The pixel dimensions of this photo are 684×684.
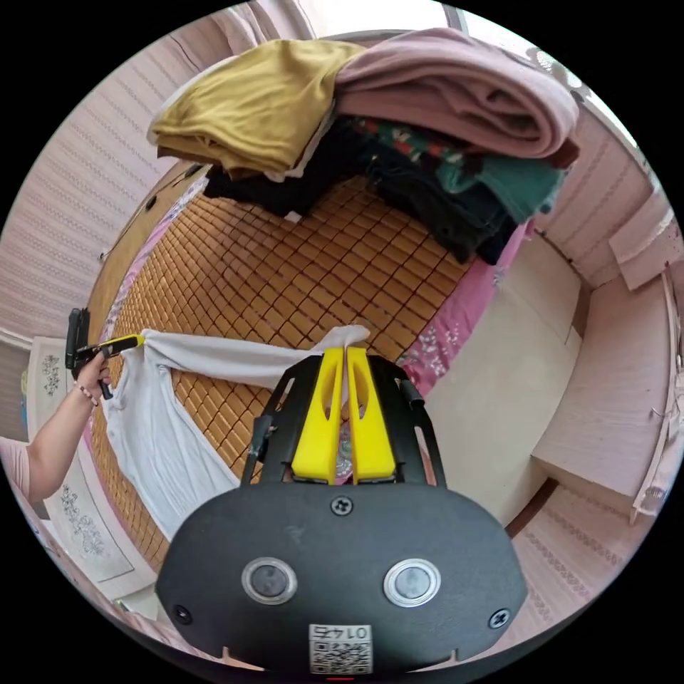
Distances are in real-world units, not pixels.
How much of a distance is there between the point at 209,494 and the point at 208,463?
0.07 meters

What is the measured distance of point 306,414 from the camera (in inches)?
2.97

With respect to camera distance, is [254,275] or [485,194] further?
[254,275]

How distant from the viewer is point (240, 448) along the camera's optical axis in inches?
10.51

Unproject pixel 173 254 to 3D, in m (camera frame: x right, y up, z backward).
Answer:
(-0.467, 0.257, -0.393)

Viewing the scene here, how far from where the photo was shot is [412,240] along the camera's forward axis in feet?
0.85

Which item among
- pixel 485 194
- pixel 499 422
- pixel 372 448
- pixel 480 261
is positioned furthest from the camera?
pixel 499 422

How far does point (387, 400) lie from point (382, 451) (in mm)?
23

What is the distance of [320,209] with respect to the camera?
0.995 feet

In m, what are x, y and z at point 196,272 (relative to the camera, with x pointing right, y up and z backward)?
(-0.321, 0.164, -0.348)

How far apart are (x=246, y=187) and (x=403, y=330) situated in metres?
0.34

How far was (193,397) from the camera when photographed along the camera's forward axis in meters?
0.30

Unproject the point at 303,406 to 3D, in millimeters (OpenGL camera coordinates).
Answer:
(-16, -24, -78)

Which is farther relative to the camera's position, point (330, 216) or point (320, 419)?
point (330, 216)

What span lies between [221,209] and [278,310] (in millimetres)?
370

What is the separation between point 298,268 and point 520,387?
3.186 ft

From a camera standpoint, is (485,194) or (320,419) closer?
(320,419)

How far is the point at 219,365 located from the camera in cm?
28.1

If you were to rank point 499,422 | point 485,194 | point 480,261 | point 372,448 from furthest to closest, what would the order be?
point 499,422 > point 480,261 > point 485,194 > point 372,448

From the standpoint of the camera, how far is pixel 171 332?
33.8 centimetres

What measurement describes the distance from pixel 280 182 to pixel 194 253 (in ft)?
0.92

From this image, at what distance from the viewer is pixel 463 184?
152 millimetres

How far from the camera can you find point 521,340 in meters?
0.69
